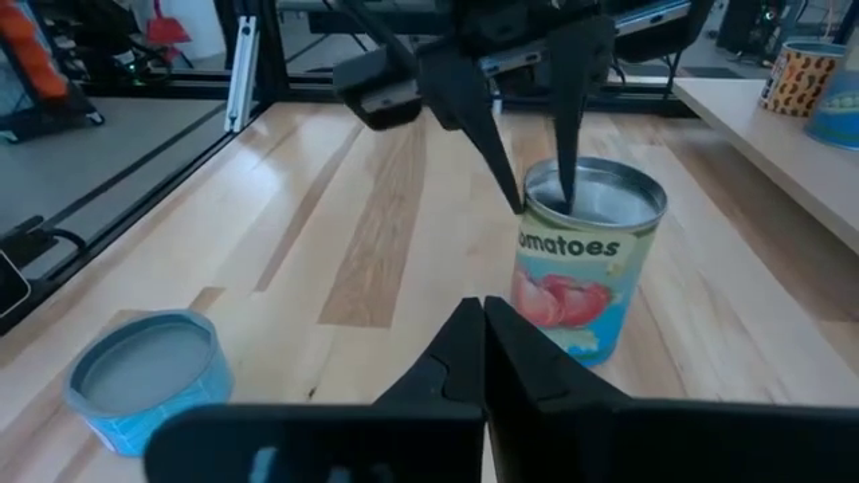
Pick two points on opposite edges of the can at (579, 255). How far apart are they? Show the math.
Real span ≈ 6.0 cm
Endpoints: (518, 232), (638, 277)
Span in pixels = √((638 - 518)² + (277 - 232)²) = 128 px
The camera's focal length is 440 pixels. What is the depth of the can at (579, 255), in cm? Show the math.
Depth = focal length · real span / span in pixels = 440 · 6.0 / 128 = 20.6 cm
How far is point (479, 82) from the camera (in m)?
0.205
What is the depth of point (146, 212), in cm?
37.6
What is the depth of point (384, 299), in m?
0.286
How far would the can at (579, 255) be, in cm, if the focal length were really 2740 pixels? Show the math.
Depth = focal length · real span / span in pixels = 2740 · 6.0 / 128 = 128.4 cm
